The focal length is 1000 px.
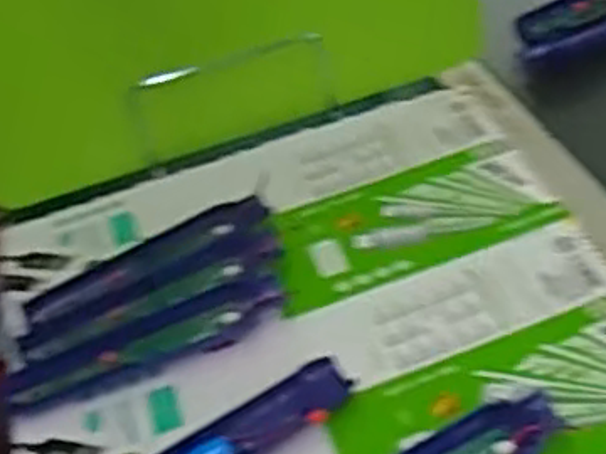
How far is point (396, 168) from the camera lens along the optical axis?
2.398ft

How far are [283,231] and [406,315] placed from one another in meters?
0.114

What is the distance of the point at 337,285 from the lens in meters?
0.646

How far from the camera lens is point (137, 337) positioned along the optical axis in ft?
2.075

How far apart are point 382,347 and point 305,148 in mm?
214

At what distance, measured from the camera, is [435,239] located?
26.22 inches

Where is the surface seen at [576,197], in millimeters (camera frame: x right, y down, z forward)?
(187, -20, 665)

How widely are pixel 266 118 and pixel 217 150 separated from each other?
4.5 cm

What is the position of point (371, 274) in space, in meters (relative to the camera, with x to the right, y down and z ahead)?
(0.045, 0.031, 0.649)

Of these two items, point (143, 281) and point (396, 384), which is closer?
point (396, 384)

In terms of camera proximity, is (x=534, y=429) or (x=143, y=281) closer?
(x=534, y=429)

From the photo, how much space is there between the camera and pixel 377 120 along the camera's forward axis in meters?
0.776

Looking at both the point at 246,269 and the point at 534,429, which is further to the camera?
the point at 246,269

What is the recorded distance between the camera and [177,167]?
0.785m

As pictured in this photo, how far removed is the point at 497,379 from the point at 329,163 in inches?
9.85

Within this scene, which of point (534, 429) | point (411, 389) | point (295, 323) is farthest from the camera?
point (295, 323)

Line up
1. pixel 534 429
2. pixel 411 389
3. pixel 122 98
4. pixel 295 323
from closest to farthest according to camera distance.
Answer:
pixel 534 429 → pixel 411 389 → pixel 295 323 → pixel 122 98

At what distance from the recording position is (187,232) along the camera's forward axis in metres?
0.699

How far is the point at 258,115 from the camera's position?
784 millimetres

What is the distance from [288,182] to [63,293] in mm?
174

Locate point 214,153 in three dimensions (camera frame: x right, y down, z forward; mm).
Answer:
(-67, -57, 782)

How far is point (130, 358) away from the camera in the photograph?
619 millimetres

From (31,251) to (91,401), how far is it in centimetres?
16.1
